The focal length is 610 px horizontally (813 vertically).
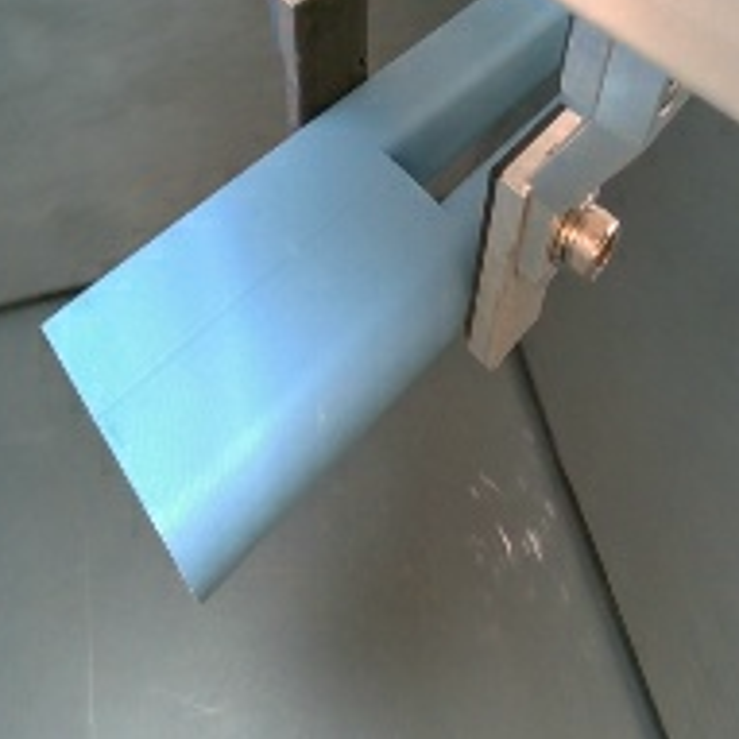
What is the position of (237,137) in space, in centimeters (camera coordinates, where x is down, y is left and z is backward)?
(-10.6, 8.0, -36.6)

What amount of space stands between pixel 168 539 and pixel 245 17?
30.5 cm

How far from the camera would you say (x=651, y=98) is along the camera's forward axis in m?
0.095

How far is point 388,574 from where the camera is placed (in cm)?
30.8

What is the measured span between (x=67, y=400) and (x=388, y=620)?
7.89 inches

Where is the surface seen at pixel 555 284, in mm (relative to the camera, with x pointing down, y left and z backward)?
(-37, -108, -351)

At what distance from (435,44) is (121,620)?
24.6cm

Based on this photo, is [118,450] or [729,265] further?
[729,265]

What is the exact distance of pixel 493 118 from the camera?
169mm

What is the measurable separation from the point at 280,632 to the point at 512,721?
0.113 metres

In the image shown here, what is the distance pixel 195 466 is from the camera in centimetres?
10.6

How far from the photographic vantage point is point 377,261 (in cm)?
12.7

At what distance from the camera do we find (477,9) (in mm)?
171

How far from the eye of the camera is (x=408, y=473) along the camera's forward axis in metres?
0.331

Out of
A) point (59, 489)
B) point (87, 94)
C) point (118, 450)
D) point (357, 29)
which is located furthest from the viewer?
point (87, 94)

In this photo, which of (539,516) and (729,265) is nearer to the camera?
(729,265)

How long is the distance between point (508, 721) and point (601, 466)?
4.20 inches

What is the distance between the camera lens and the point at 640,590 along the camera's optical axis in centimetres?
29.1

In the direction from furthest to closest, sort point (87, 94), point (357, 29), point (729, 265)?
point (87, 94) > point (729, 265) > point (357, 29)

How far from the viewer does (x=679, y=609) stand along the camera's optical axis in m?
0.279

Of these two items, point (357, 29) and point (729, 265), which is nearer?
point (357, 29)

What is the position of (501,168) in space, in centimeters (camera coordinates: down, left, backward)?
(-2.8, -2.4, -11.0)

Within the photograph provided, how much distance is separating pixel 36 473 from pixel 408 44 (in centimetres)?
28.5
